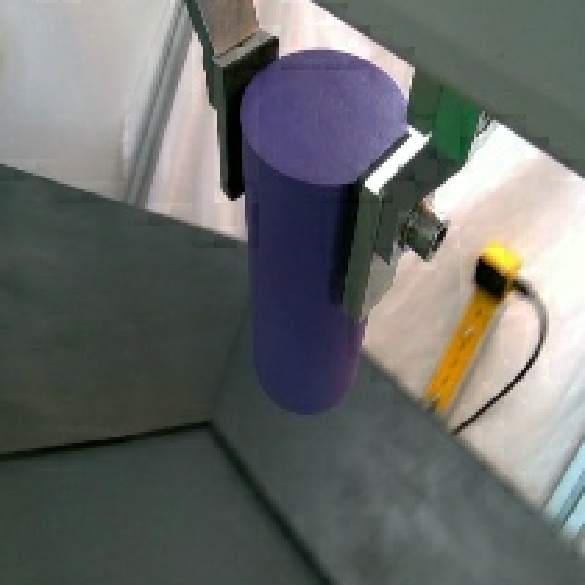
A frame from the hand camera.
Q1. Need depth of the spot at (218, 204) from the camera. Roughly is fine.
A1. 93cm

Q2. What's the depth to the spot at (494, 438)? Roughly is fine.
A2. 60cm

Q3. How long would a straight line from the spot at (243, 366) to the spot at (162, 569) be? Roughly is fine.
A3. 26cm

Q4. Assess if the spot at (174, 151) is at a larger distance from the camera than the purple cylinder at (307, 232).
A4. yes

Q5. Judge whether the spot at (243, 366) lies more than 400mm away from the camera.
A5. yes

